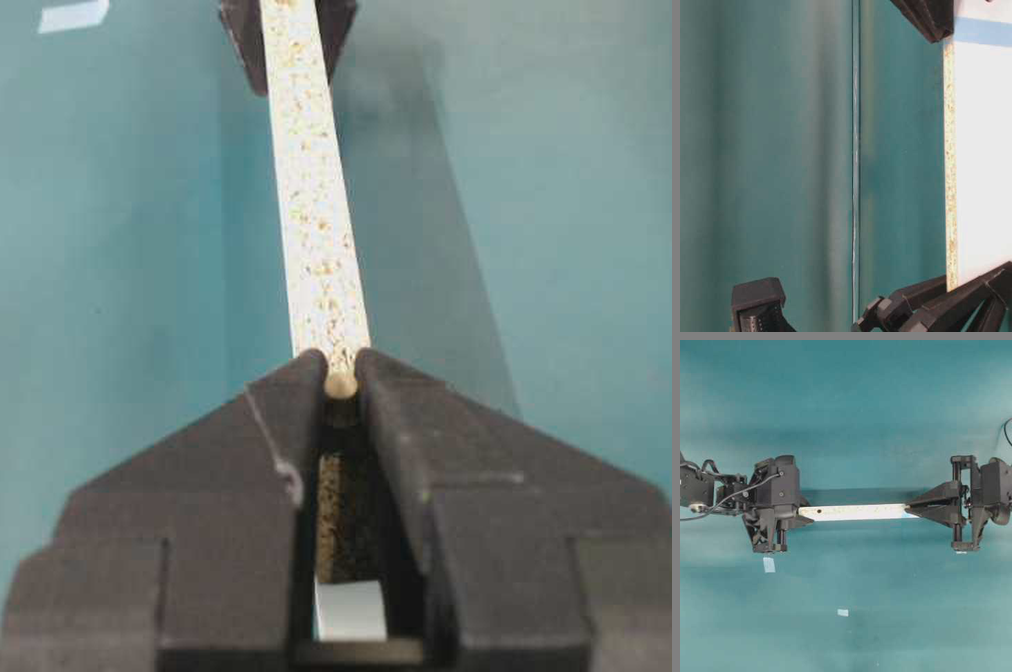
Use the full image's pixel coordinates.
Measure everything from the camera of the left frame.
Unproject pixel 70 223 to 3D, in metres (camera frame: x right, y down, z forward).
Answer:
(-0.070, -0.030, 0.239)

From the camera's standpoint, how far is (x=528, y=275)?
0.216 m

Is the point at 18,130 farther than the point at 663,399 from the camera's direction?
Yes

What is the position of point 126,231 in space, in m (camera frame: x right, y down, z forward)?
(-0.054, -0.027, 0.235)

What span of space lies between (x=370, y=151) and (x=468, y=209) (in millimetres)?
34

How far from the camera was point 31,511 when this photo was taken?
19.3cm

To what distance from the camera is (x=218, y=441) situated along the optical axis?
0.325 feet

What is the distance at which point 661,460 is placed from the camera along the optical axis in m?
0.186

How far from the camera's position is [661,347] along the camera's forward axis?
0.656 feet

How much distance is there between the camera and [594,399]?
195mm

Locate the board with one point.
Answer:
(313,210)

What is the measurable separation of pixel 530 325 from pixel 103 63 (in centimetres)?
15.2

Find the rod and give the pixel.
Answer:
(339, 383)

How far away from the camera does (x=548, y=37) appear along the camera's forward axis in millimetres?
263

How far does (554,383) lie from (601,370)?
1.1 cm

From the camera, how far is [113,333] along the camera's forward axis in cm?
21.7

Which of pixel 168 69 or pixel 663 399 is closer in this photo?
pixel 663 399

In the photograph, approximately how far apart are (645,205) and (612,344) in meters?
0.043
